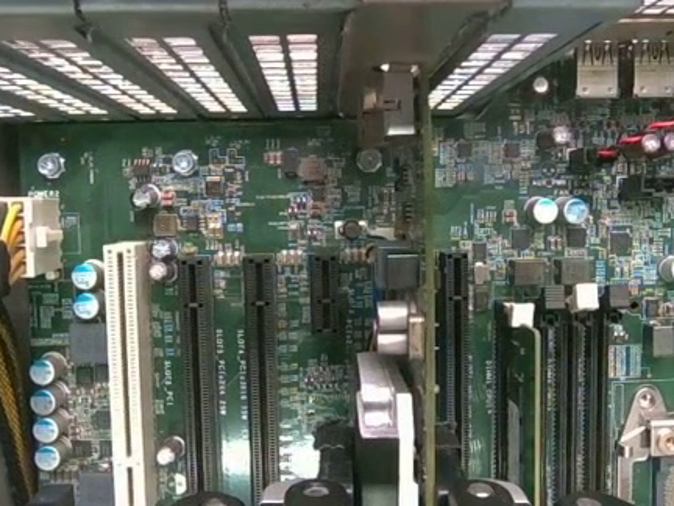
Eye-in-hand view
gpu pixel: column 425, row 375
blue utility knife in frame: No
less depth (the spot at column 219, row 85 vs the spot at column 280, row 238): The spot at column 219, row 85
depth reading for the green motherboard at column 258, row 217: 0.198 meters
